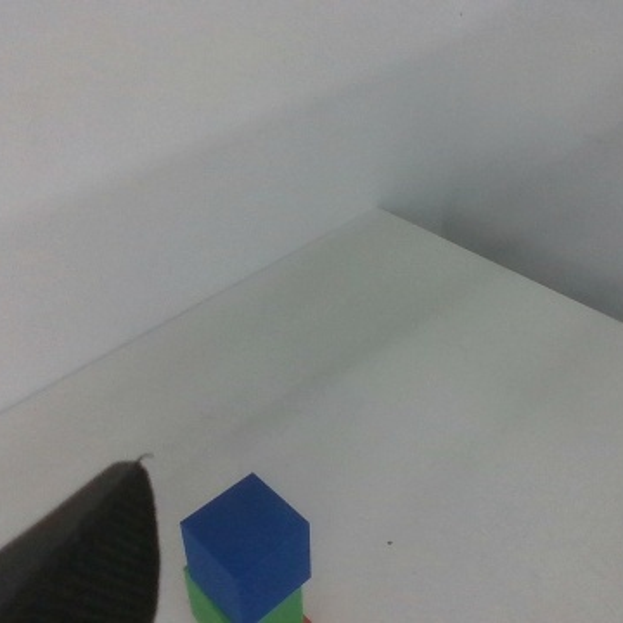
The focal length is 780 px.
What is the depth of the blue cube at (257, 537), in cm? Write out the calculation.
Actual size: about 6.9 cm
Edges: (202, 589), (291, 507)
Apparent size = sqrt((291 - 202)^2 + (589 - 507)^2) = 121 px
Distance from the camera = focal length * actual size / apparent size = 780 * 6.9 / 121 = 44.5 cm
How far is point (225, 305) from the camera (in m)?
0.814
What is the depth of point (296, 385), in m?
0.725
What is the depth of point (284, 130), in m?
0.796
